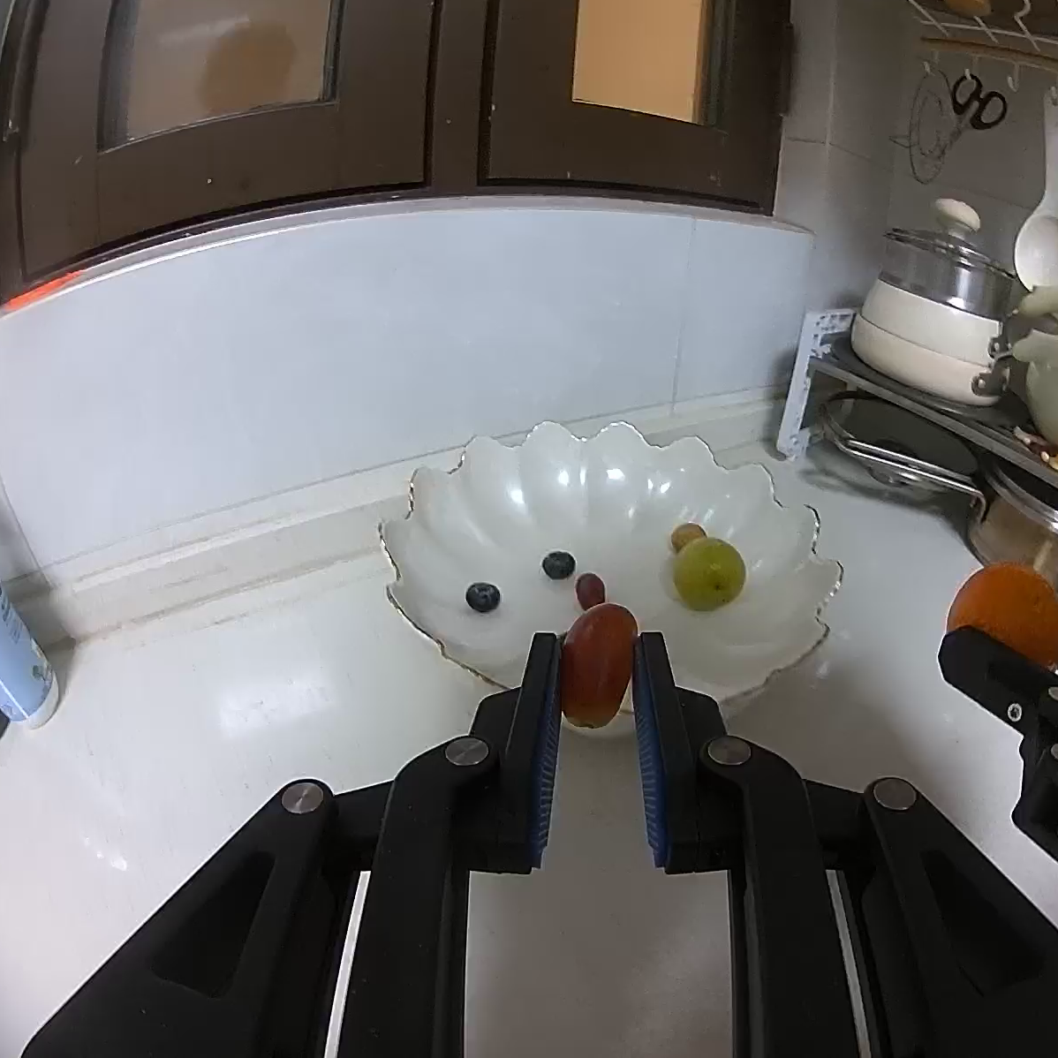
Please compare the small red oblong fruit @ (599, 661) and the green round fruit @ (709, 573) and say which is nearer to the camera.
small red oblong fruit
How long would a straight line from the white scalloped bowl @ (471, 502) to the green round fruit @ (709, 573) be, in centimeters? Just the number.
17.8
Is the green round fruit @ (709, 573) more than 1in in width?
yep
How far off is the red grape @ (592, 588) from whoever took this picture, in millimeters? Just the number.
353
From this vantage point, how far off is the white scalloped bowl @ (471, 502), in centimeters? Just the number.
39.2
